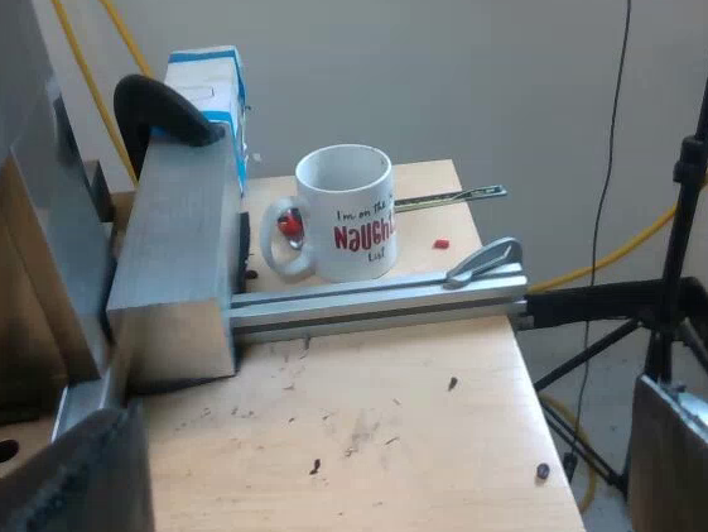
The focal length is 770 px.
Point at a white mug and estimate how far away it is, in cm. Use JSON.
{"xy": [346, 200], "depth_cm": 61.8}
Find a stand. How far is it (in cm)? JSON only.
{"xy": [670, 305], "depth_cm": 106.9}
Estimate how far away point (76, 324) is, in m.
0.498
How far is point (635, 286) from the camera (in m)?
1.599
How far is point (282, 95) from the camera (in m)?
1.226
